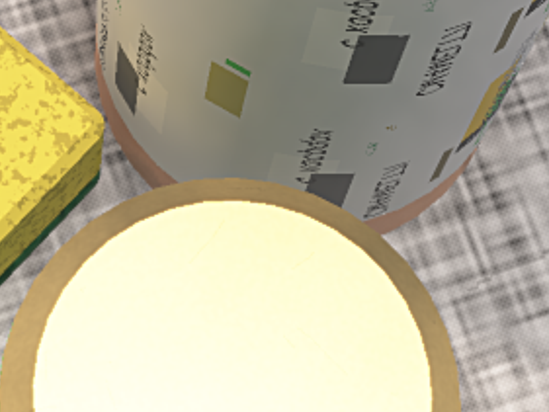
1. In three-dimensional space, how far apart are the can seen at 221,407 and the spot at 98,73? Roughly is fine. Reply in plain English.
~6 inches
2. Need the farther of the can seen at 221,407 and the spot at 98,73 from the camera. Reply in plain English.
The spot at 98,73 is more distant.
3. What distance separates the spot at 264,211 from the camera? Roughly is fine. Reply in plain English.
About 12 inches from the camera.
4. what's the real distance the spot at 38,395 to the spot at 446,67
Roughly is fine. Reply in plain English.
Roughly 4 inches in a straight line.
5. What's the distance from my viewpoint to the spot at 530,98? Roughly is fine. Reply in plain English.
Estimated at 18 inches.
6. So how far away from us is the spot at 12,108 in this picture? Roughly is fine. Reply in plain English.
16 inches or so.
7. If you stretched a string from the spot at 12,108 straight to the spot at 264,211, how long would it be? Roughly is fine. Reply in plain English.
Looks like 5 inches.
8. Which one is more distant from the lens: the spot at 38,395 or the spot at 446,67? Reply in plain English.
It's the spot at 446,67.
